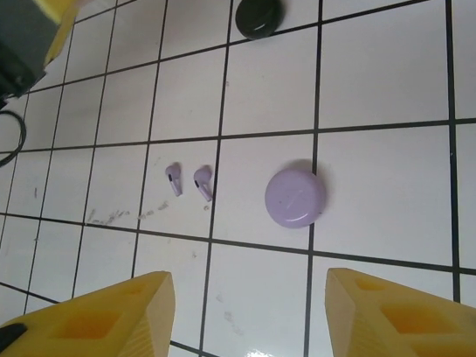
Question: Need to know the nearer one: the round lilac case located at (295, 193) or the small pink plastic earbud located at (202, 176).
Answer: The round lilac case, I think.

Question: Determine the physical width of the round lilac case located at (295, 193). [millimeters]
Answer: It measures about 48 millimeters.

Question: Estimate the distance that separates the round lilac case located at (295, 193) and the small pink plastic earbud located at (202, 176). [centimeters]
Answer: My estimate is 10.5 centimeters.

